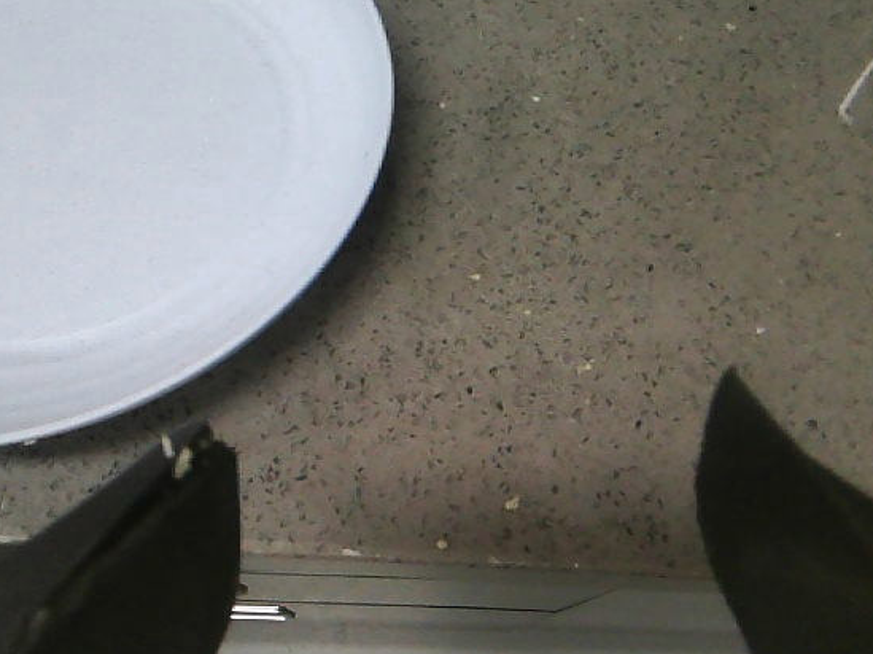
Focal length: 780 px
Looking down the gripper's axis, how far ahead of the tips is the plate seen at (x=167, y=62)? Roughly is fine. Around 20 cm to go.
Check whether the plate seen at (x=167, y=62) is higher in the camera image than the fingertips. Yes.
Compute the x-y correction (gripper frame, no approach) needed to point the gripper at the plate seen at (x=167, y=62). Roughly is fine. Shift 11 cm left and 4 cm up.
